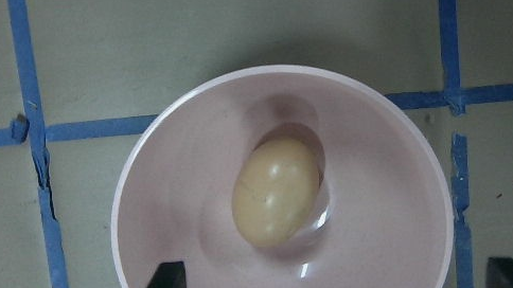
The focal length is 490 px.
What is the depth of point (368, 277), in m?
0.243
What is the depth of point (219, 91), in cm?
22.0
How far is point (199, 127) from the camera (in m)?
0.250
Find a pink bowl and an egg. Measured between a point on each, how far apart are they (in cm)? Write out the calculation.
Pink bowl: pixel (356, 281), depth ≈ 24.7 cm
Egg: pixel (278, 179), depth ≈ 24.8 cm
Offset across the image ≈ 6.5 cm
Depth offset = 24.8 − 24.7 = 0.1 cm
Straight-line distance = √(offset across the image² + depth offset²) = √(6.5² + 0.1²) = 6.5 cm
